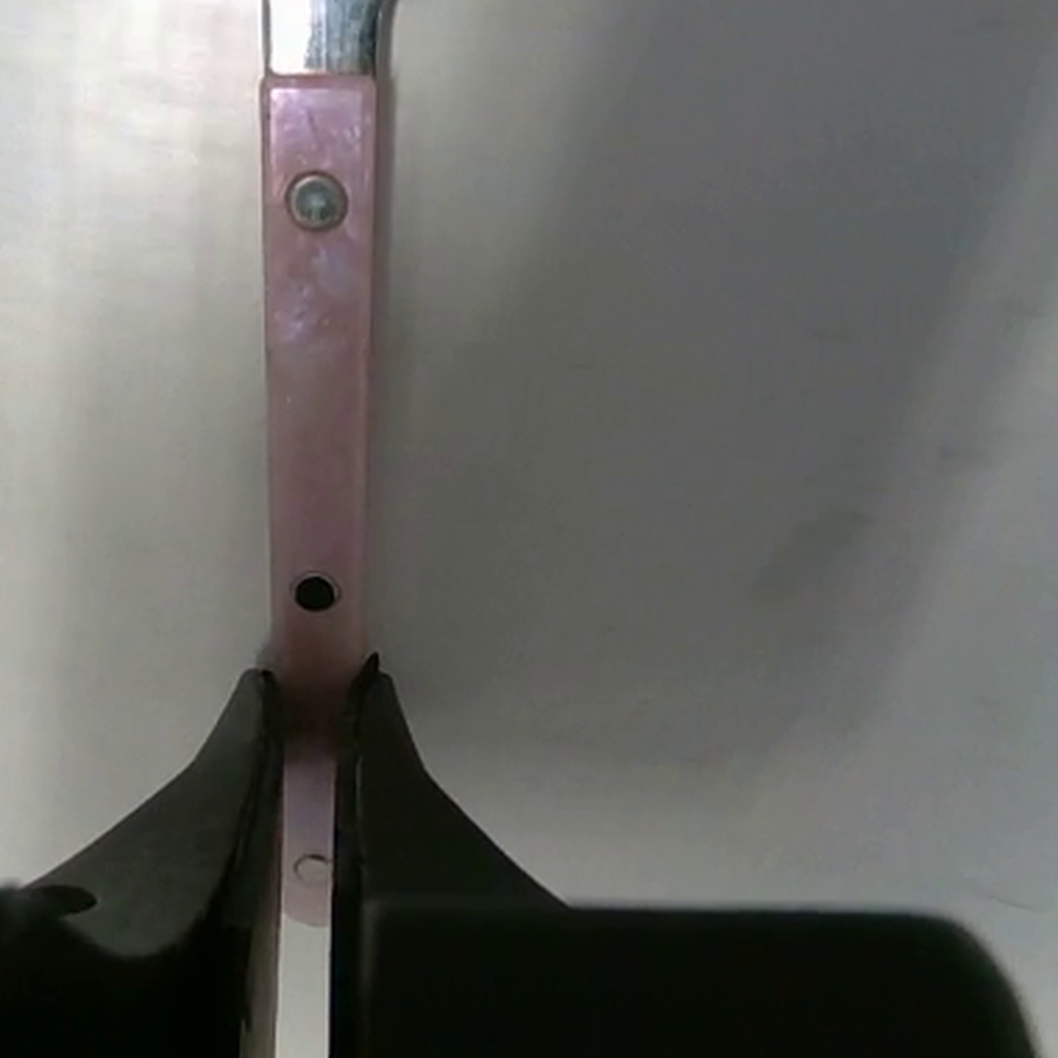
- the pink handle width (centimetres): 1.1
